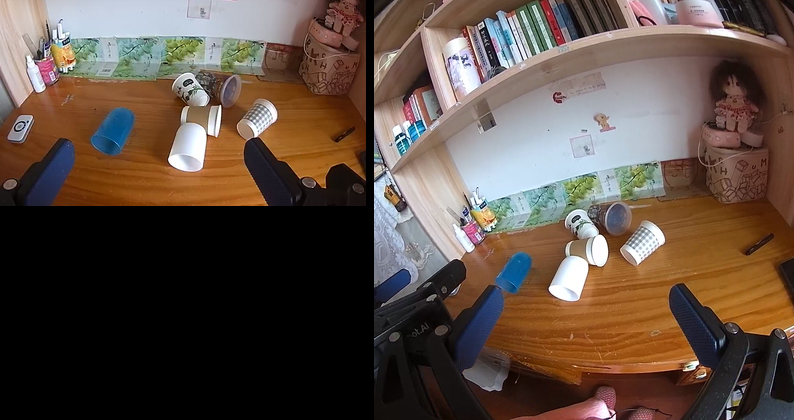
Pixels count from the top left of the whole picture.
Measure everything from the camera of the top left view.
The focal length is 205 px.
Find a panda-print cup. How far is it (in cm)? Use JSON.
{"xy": [190, 89], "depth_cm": 50.5}
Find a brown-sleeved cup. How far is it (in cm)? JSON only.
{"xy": [202, 119], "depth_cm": 41.9}
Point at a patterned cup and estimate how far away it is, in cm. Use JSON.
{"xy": [221, 87], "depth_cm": 48.7}
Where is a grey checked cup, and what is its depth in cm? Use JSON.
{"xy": [257, 118], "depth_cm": 40.3}
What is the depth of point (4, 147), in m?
0.417
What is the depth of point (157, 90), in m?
0.596
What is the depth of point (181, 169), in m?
0.375
